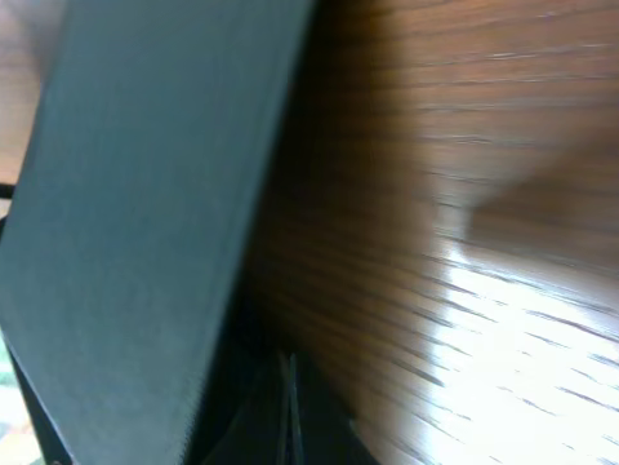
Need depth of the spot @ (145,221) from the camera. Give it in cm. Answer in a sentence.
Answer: From the lens, the spot @ (145,221) is about 12.5 centimetres away.
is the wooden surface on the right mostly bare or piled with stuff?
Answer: mostly bare
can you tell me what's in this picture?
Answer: it's a blurry close-up of a dark, flat panel-like object over a brown wood-grain surface, with a bright patch of glare at the lower right and a dark shape at the bottom edge.
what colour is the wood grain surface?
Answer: it's brown.
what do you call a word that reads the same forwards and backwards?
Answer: it's called a palindrome.
